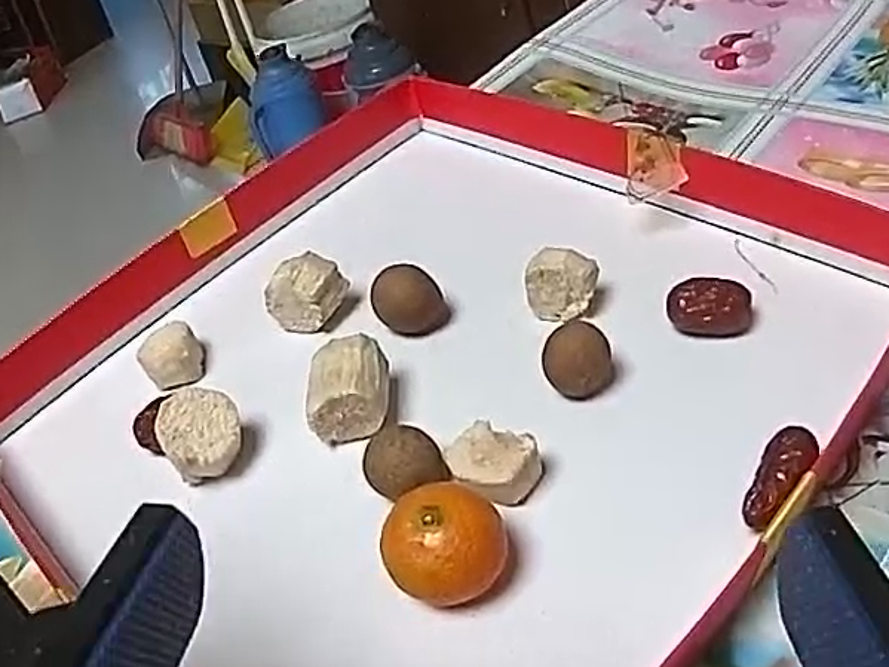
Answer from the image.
depth from camera for the wrinkled dark red date at (793, 449)
[inches]
9 inches
Am I right that the orange at (445, 542) is wider than 0.69 inches?
Yes
What's the distance from my viewpoint to the orange at (445, 542) in inches?
9 inches
